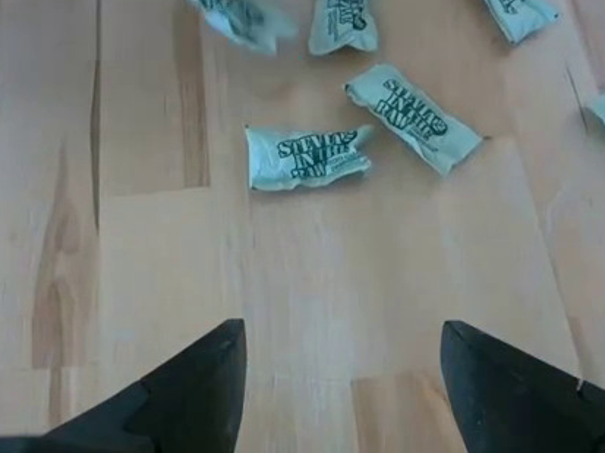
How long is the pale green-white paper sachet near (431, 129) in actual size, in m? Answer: 0.055
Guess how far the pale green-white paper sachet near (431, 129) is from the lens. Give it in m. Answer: 0.195
